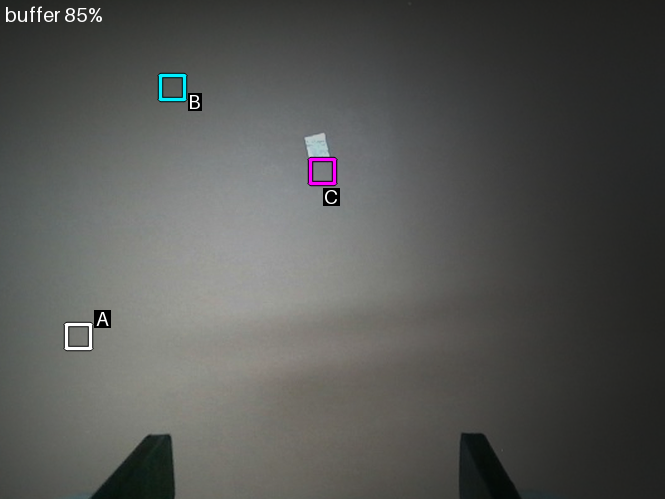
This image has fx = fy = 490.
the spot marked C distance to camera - 577 mm.
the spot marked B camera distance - 573 mm.
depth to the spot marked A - 596 mm.
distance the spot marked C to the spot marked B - 198 mm.
